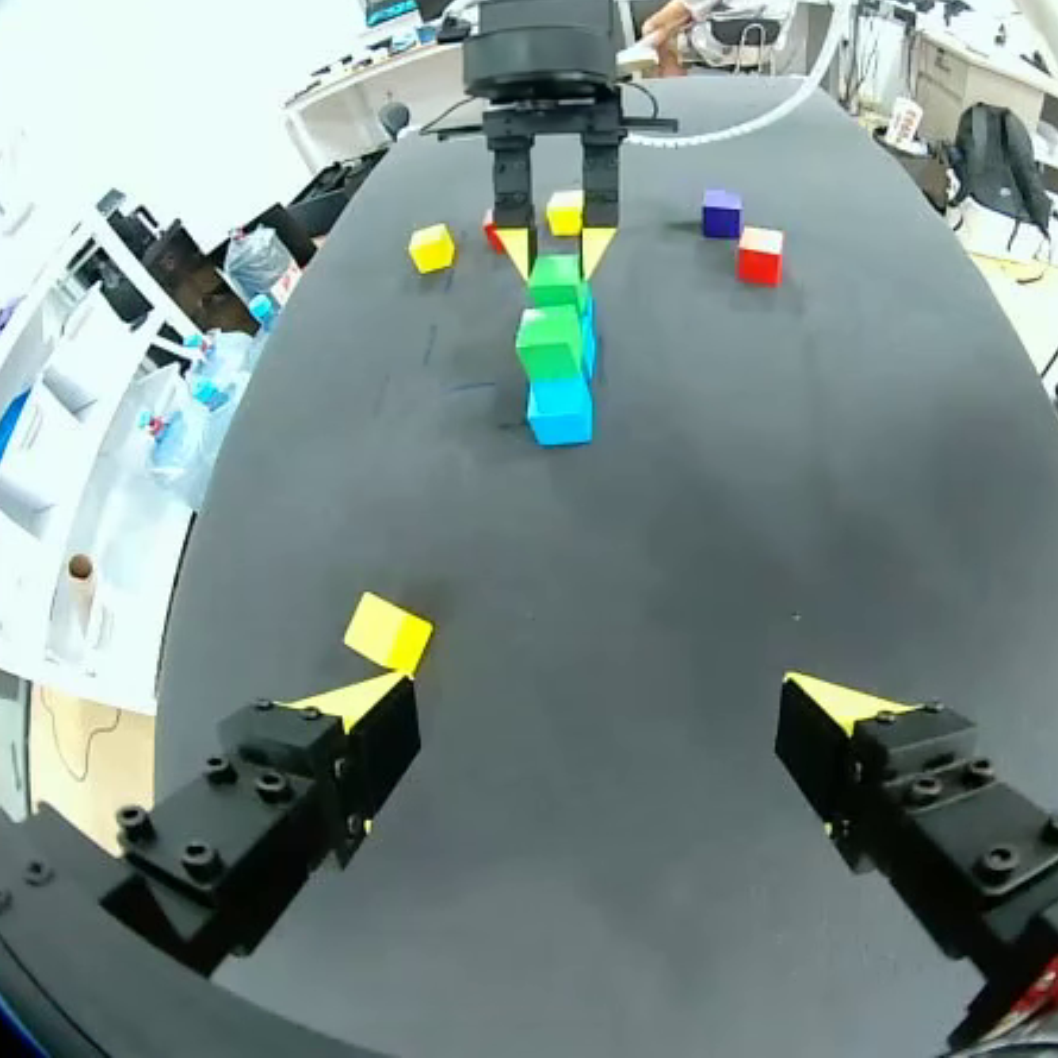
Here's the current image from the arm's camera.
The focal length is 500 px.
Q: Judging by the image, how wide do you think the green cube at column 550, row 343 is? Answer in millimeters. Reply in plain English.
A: The real-world width of the green cube at column 550, row 343 is close to 34 millimeters.
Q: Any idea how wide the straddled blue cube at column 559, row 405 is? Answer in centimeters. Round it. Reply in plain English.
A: Width-wise, the straddled blue cube at column 559, row 405 comes in at 4 centimeters.
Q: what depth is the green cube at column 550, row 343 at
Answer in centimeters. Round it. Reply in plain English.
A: The z-distance from the camera to the green cube at column 550, row 343 is 25 centimeters.
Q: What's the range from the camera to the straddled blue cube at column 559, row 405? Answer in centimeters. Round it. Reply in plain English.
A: In camera coordinates, the straddled blue cube at column 559, row 405 has a depth of 27 centimeters.
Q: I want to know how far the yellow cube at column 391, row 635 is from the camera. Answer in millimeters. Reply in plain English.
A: From the viewpoint of this photo, the yellow cube at column 391, row 635 is 224 millimeters away.
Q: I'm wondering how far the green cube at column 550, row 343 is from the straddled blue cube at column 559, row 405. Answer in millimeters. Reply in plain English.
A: The distance of the straddled blue cube at column 559, row 405 from the green cube at column 550, row 343 is about 35 millimeters.
